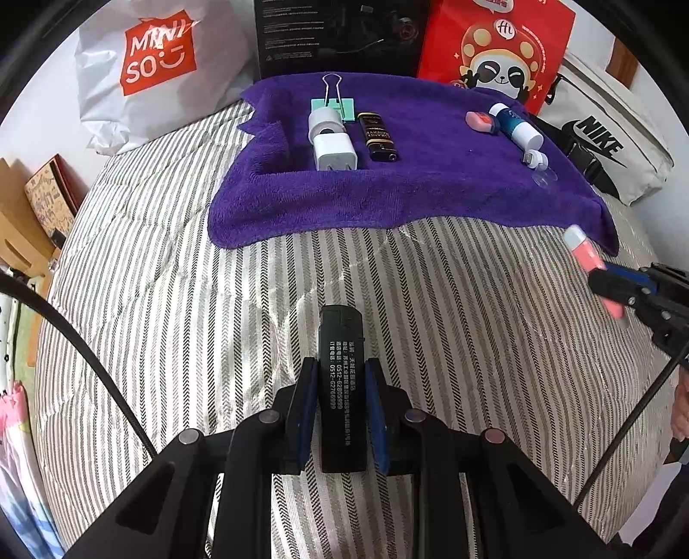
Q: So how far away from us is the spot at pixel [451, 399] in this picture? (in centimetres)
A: roughly 12.1 centimetres
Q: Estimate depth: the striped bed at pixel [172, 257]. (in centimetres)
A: roughly 15.3 centimetres
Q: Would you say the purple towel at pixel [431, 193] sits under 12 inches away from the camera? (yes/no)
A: yes
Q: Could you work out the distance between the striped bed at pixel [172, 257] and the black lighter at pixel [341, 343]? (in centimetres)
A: roughly 12.9 centimetres
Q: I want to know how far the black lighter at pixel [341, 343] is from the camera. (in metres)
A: roughly 0.119 metres
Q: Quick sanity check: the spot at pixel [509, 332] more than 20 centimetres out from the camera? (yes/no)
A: no
